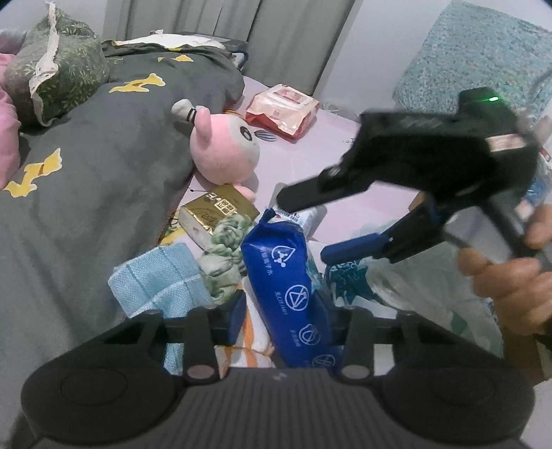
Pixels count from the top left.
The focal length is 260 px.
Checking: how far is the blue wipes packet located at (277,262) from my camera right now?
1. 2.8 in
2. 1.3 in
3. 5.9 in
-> 3.
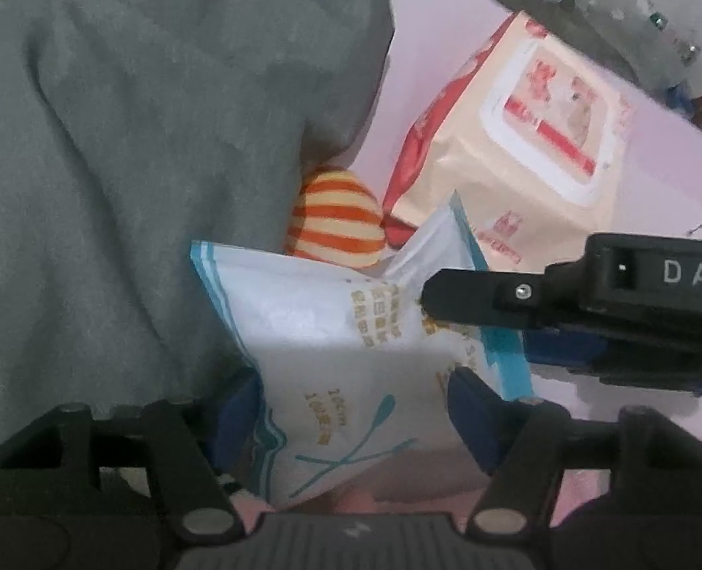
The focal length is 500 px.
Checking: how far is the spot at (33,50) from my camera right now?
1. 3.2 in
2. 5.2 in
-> 2.
